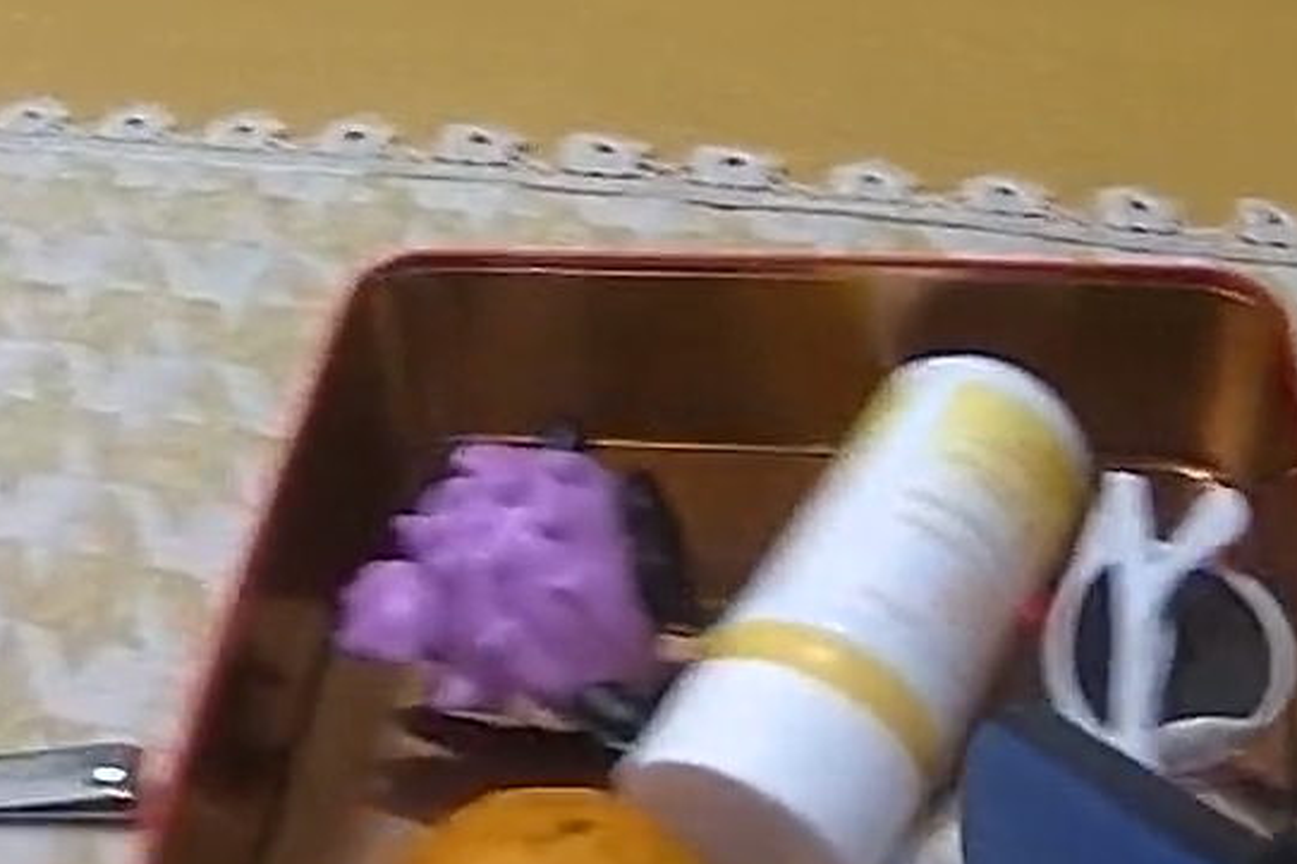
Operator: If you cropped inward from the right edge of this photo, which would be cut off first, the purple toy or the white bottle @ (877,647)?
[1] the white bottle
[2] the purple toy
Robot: [1] the white bottle
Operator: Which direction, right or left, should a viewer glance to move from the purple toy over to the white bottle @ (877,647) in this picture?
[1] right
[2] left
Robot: [1] right
